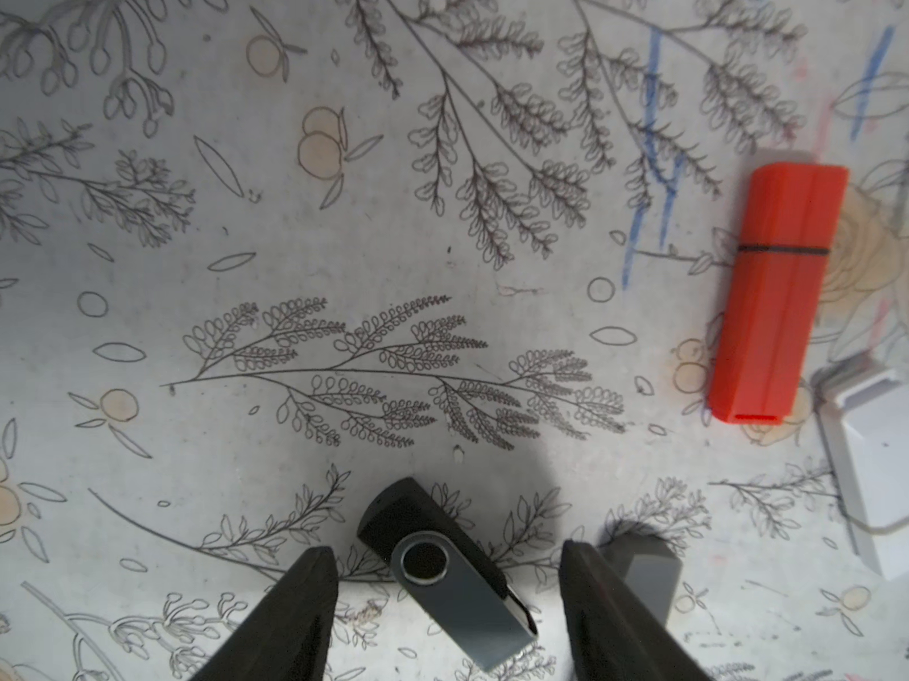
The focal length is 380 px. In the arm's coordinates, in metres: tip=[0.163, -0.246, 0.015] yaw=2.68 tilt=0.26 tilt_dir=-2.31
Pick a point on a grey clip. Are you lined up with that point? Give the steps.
Grey clip: pixel (443, 584)
Going straight down, the gripper lands at: (437, 556)
Gap right in the picture ≈ 0.001 m
Gap up in the picture ≈ -0.004 m
Picture right, in the arm's axes = (cos(yaw), sin(yaw)) = (cos(2.68), sin(2.68)) = (-0.895, 0.445)
Picture up, in the arm's axes = (-sin(yaw), cos(yaw)) = (-0.445, -0.895)
Move = gap right · picture right + gap up · picture up = 0.001 · (-0.895, 0.445) + (-0.004) · (-0.445, -0.895) = (0.001, 0.004) m
Target = tip + move = (0.163, -0.246) + (0.001, 0.004) = (0.164, -0.242) m
Length of the move = √(0.001² + 0.004²) = 0.004 m
Lined up (within 0.02 m)? 0.004 < 0.02, so yes
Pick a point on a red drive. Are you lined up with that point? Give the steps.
Red drive: pixel (775, 294)
Going straight down, the gripper lands at: (437, 556)
Gap right in the picture ≈ 0.075 m
Gap up in the picture ≈ 0.061 m
Picture right, in the arm's axes = (cos(yaw), sin(yaw)) = (cos(2.68), sin(2.68)) = (-0.895, 0.445)
Picture up, in the arm's axes = (-sin(yaw), cos(yaw)) = (-0.445, -0.895)
Move = gap right · picture right + gap up · picture up = 0.075 · (-0.895, 0.445) + 0.061 · (-0.445, -0.895) = (-0.094, -0.021) m
Target = tip + move = (0.163, -0.246) + (-0.094, -0.021) = (0.069, -0.267) m
Length of the move = √((-0.094)² + (-0.021)²) = 0.096 m
Lined up (within 0.02 m)? 0.096 ≥ 0.02, so no
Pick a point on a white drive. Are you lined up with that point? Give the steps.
White drive: pixel (881, 472)
Going straight down, the gripper lands at: (437, 556)
Gap right in the picture ≈ 0.110 m
Gap up in the picture ≈ 0.019 m
Picture right, in the arm's axes = (cos(yaw), sin(yaw)) = (cos(2.68), sin(2.68)) = (-0.895, 0.445)
Picture up, in the arm's axes = (-sin(yaw), cos(yaw)) = (-0.445, -0.895)
Move = gap right · picture right + gap up · picture up = 0.110 · (-0.895, 0.445) + 0.019 · (-0.445, -0.895) = (-0.107, 0.032) m
Target = tip + move = (0.163, -0.246) + (-0.107, 0.032) = (0.056, -0.214) m
Length of the move = √((-0.107)² + 0.032²) = 0.112 m
Lined up (within 0.02 m)? 0.112 ≥ 0.02, so no
